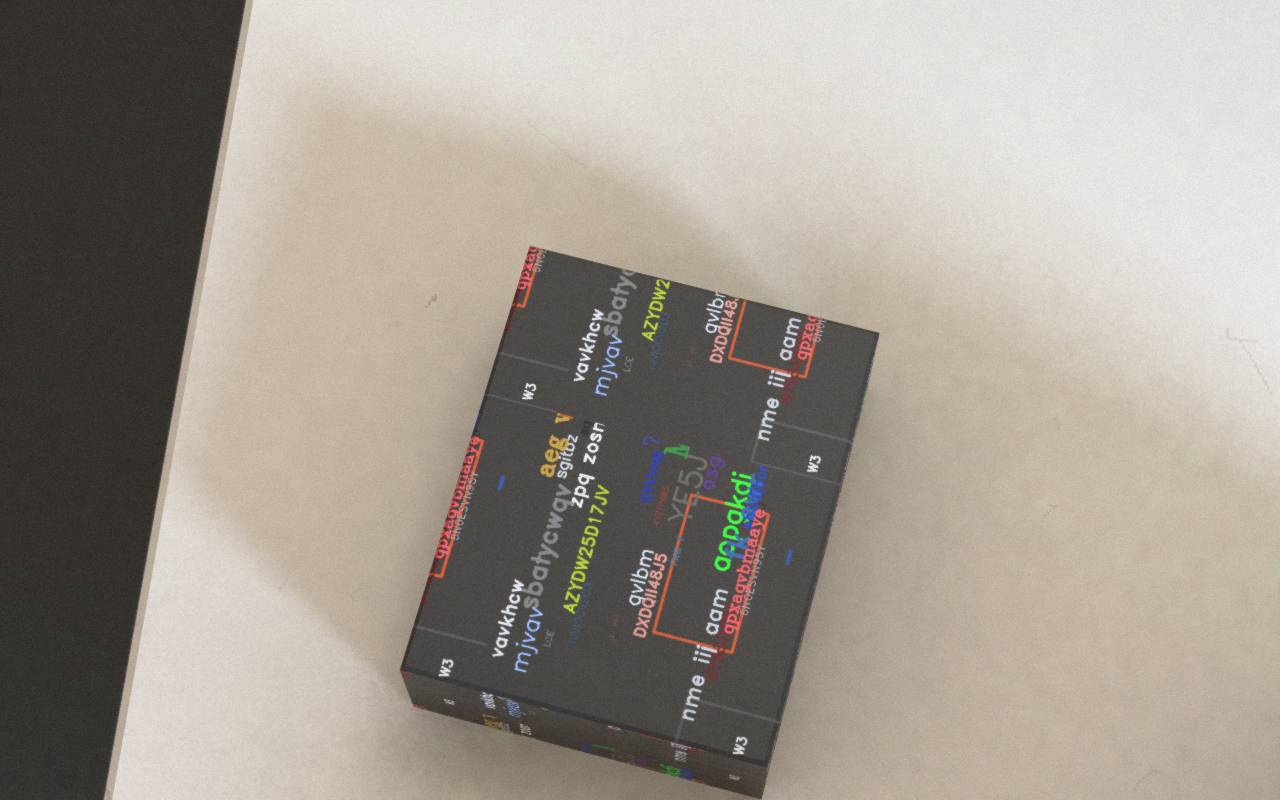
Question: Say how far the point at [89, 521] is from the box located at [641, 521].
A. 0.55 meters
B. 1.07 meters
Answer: B. 1.07 meters

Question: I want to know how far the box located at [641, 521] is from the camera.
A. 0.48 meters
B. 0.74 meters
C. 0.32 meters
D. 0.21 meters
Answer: A. 0.48 meters

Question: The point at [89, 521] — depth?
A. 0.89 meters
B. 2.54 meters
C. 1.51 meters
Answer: C. 1.51 meters

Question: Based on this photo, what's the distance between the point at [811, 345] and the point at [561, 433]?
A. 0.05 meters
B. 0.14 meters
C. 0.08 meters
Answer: A. 0.05 meters

